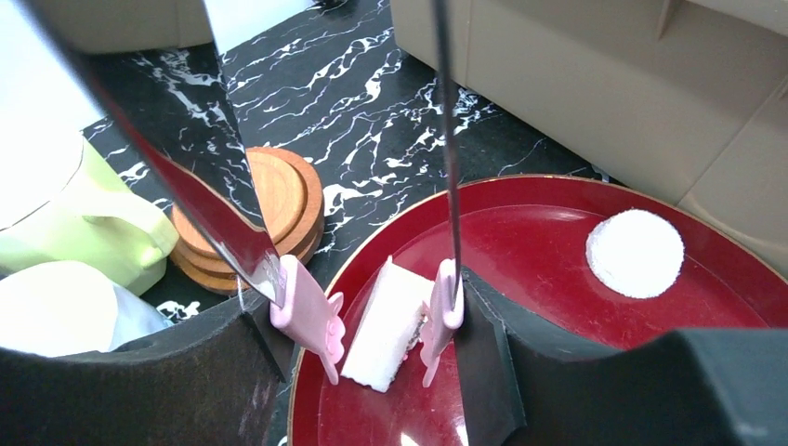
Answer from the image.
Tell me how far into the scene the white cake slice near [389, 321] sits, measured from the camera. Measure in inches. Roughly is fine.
It's 9 in away.
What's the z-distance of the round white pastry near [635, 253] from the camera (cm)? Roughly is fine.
About 25 cm from the camera.
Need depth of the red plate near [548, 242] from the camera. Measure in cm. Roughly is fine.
That's 29 cm.
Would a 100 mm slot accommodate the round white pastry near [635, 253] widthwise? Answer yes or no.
yes
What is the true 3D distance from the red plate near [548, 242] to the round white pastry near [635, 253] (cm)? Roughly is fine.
5 cm or so.
